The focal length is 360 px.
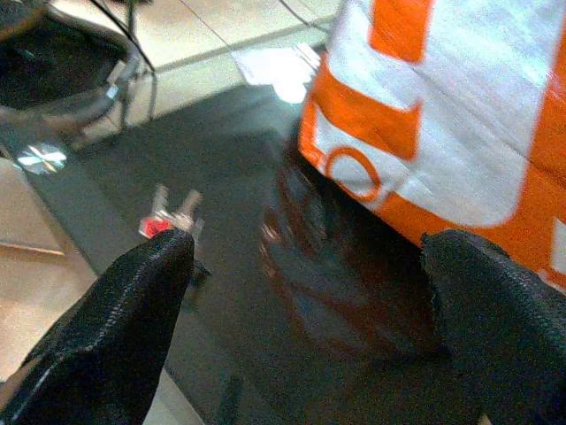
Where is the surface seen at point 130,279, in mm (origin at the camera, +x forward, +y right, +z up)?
(71, -30, -14)

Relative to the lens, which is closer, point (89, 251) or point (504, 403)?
point (504, 403)

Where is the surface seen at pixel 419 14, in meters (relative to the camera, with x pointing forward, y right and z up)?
(0.209, 0.080, 0.114)

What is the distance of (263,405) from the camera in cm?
22.2

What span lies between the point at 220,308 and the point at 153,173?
12.2cm

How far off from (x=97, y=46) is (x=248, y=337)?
1.654 feet

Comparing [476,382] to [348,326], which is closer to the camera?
[476,382]

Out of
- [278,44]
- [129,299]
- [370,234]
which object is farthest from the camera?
[278,44]

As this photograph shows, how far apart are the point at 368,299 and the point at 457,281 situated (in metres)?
0.203

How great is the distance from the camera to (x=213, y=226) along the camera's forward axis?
0.899 ft

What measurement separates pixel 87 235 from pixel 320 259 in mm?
172

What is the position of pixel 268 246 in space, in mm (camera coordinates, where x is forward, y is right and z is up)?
(280, -12, -30)

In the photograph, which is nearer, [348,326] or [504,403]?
[504,403]

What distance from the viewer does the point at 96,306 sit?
0.210ft

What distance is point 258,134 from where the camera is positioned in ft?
1.116

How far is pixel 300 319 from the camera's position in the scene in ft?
0.843

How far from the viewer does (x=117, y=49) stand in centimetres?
53.4

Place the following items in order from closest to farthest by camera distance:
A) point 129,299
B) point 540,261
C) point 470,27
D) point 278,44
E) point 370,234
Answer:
point 129,299, point 470,27, point 540,261, point 370,234, point 278,44

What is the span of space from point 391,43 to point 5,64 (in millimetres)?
506

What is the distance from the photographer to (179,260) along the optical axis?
9.2cm

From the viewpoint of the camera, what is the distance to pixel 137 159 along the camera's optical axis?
0.291m

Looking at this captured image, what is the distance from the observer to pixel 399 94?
0.773 ft

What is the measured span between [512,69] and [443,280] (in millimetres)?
155
